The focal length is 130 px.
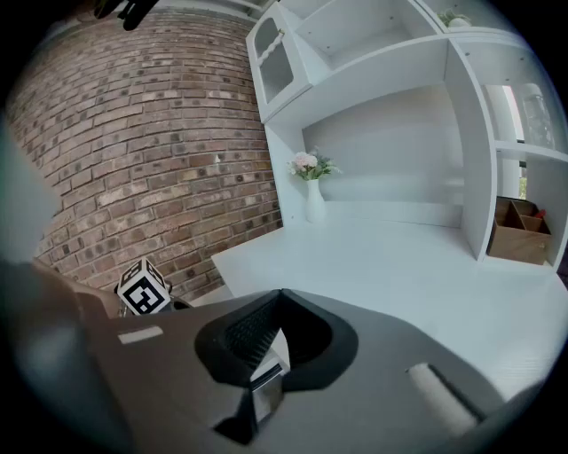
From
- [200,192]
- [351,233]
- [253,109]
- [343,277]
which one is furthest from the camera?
[253,109]

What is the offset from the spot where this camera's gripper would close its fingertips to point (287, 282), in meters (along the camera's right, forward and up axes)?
(0.017, 0.163, -0.070)

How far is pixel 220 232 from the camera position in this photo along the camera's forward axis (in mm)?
598

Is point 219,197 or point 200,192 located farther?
point 219,197

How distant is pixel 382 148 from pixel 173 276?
3.555ft

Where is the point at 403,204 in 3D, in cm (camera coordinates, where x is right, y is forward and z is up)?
(45.7, 40.6, 7.7)

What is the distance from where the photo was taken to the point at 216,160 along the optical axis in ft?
1.778

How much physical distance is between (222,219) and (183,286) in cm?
36.8

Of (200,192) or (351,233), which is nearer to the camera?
(351,233)

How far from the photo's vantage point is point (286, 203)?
2.118ft

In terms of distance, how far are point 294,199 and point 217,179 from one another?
382mm

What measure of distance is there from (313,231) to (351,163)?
1.365ft

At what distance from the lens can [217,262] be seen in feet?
1.332

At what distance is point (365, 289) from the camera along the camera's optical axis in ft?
0.671

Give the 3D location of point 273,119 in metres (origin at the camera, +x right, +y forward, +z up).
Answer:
(-0.043, 0.500, 0.465)

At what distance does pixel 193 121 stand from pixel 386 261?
859 millimetres

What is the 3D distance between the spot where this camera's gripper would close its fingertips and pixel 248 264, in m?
0.287

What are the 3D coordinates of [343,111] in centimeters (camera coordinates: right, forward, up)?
(29.9, 51.9, 57.0)

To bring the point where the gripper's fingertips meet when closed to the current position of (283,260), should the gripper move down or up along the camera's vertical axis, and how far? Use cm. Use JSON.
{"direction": "down", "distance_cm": 4.6}

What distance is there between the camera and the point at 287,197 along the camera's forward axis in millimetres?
650

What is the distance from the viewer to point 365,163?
0.553 meters

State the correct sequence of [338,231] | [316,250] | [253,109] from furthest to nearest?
1. [253,109]
2. [338,231]
3. [316,250]

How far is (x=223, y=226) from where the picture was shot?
603 mm

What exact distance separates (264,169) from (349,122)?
1.672ft

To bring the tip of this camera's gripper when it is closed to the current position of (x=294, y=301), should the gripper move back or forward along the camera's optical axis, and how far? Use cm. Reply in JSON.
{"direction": "back", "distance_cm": 2.2}

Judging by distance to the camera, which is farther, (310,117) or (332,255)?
(310,117)

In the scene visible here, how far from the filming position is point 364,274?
24.1 cm
